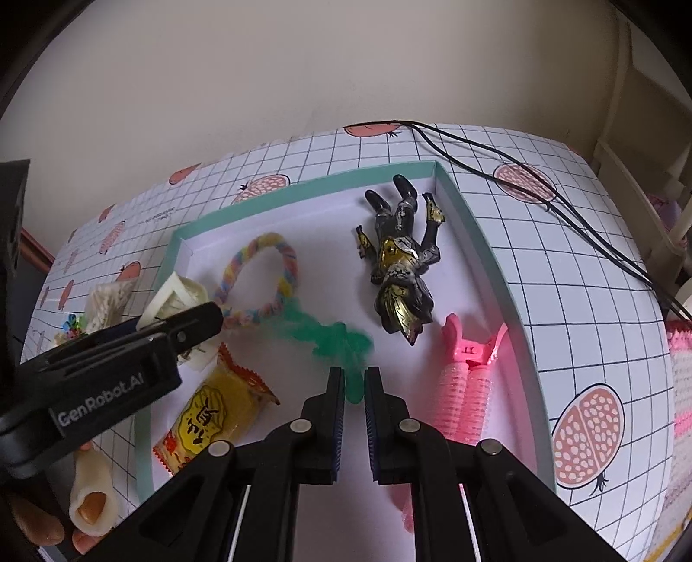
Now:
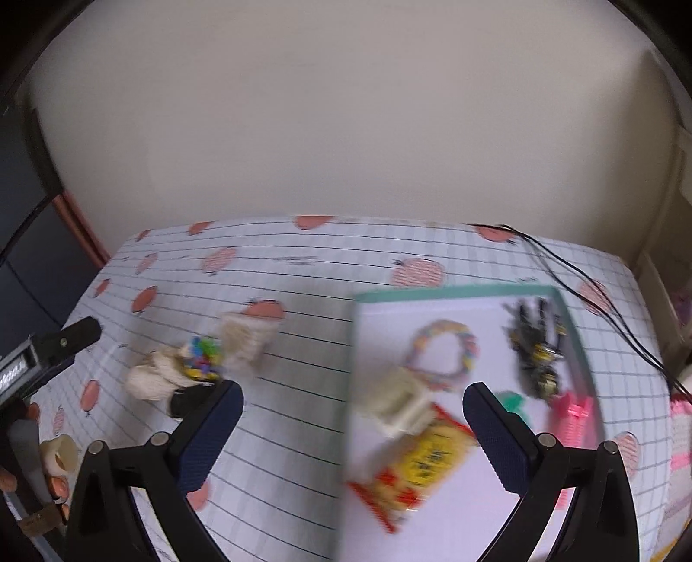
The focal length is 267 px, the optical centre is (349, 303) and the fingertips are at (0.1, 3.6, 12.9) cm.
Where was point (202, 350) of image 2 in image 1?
[71, 325]
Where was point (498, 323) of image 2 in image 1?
[350, 226]
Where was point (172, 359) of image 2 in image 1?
[57, 341]
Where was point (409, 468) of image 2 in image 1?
[186, 432]
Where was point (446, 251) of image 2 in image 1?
[301, 160]
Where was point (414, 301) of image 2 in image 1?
[238, 221]
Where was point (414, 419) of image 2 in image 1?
[203, 366]
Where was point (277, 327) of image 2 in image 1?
[129, 286]
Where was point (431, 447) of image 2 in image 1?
[200, 403]
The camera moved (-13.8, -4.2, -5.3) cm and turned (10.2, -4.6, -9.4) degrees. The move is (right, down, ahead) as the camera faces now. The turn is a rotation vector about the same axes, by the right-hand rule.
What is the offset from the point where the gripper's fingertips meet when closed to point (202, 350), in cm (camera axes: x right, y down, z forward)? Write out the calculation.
Same point in image 1: (71, 325)
Lens distortion: too large to triangulate
Estimated depth: about 24.1 cm
Right of the camera: about -15.1 cm
Down from the camera: about 4.8 cm
From the fingertips = (right, down, depth) - fingertips = (-15.1, 4.8, 24.1) - (0.1, 3.6, 12.9) = (-15.2, 1.2, 11.2) cm
Would closing now pinch that exact spot? no
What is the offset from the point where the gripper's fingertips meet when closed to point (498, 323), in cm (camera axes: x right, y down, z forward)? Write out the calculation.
Same point in image 1: (350, 226)
Lens distortion: too large to triangulate
Estimated depth: about 25.0 cm
Right of the camera: about 15.7 cm
Down from the camera: about 2.1 cm
From the fingertips = (right, down, depth) - fingertips = (15.7, 2.1, 25.0) - (0.1, 3.6, 12.9) = (15.6, -1.5, 12.1) cm
Would closing now pinch that exact spot? no
